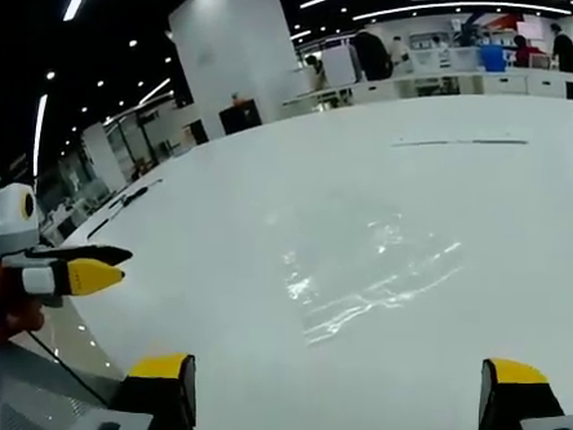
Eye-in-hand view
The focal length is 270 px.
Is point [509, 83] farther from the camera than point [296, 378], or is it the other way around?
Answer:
Point [509, 83]
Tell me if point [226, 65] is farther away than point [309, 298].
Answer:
Yes
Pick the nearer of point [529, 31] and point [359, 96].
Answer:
Point [359, 96]
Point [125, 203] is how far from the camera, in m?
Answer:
0.98 m
